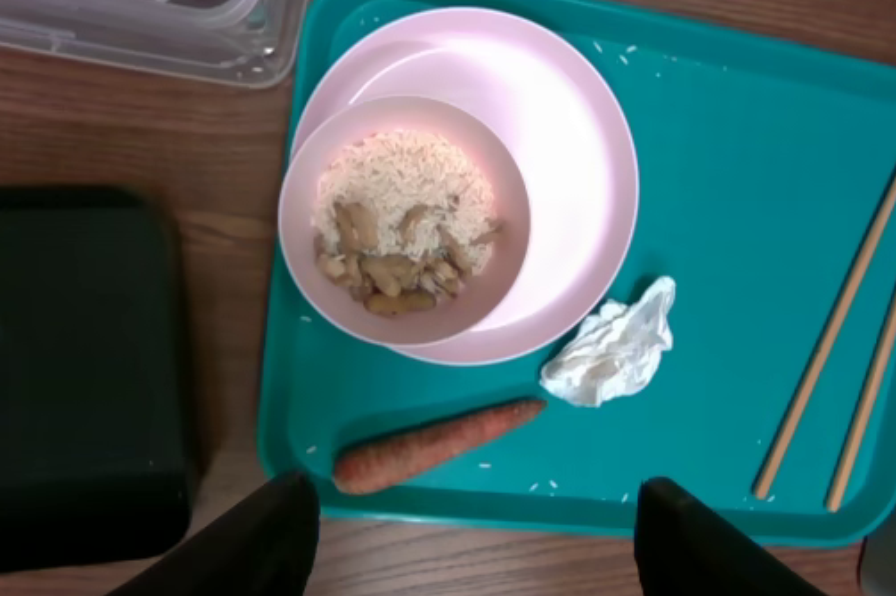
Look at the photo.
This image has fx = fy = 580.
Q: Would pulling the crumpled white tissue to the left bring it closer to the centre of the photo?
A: Yes.
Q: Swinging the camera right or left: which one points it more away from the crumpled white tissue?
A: Left.
